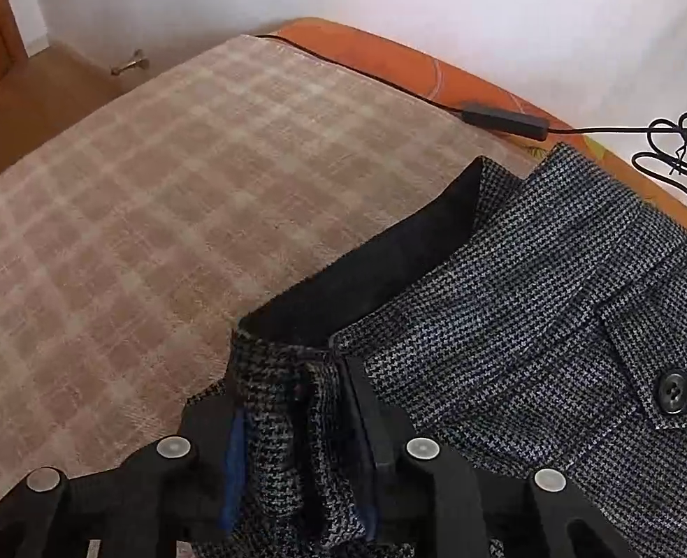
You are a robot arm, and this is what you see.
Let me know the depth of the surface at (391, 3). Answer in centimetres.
roughly 36.1 centimetres

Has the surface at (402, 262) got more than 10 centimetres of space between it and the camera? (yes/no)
yes

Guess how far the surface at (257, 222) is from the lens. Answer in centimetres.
roughly 23.4 centimetres

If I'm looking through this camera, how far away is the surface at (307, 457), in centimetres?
roughly 11.0 centimetres

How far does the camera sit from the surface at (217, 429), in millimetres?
roughly 84 millimetres

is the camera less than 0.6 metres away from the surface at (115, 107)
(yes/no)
yes

